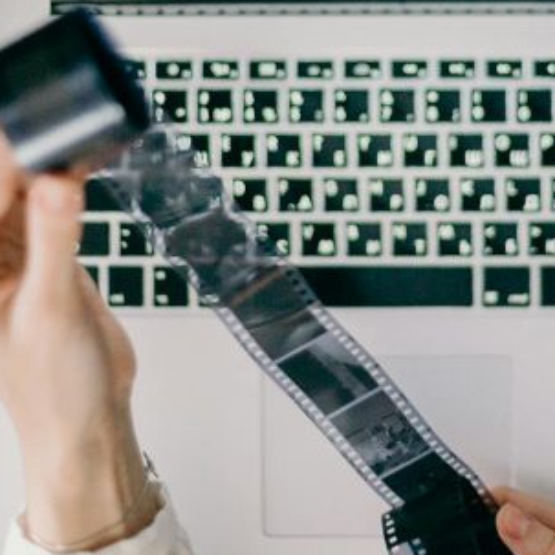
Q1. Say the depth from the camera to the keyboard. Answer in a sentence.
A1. The distance between the lens and the keyboard is 700 millimetres.

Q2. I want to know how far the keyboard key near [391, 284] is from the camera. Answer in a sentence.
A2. The camera is separated from the keyboard key near [391, 284] by 701 millimetres.

